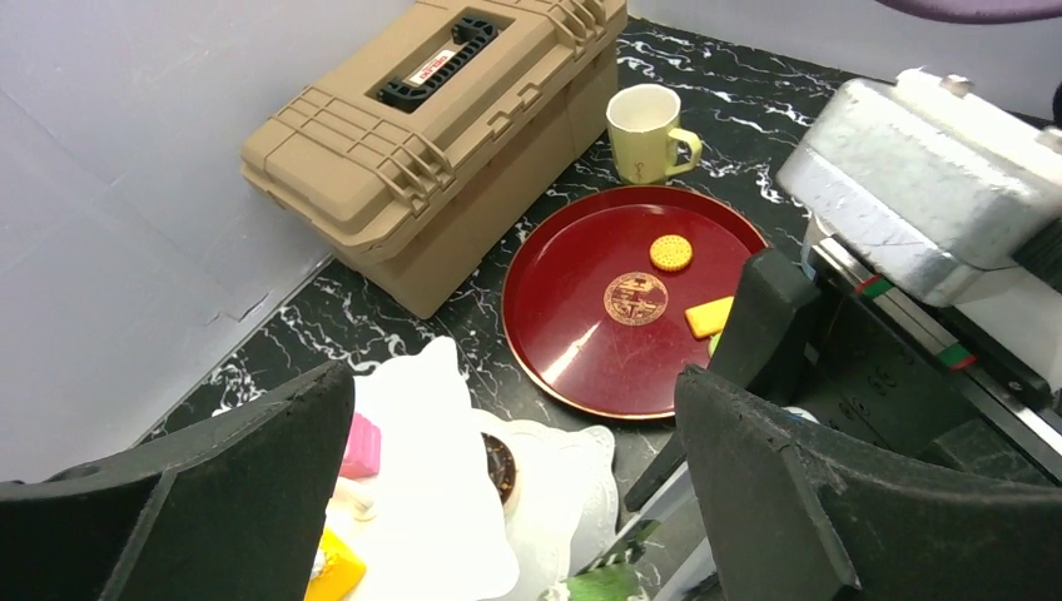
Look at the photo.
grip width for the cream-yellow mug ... 3.1 in
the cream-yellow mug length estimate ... 4.5 in
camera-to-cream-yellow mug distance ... 23.8 in
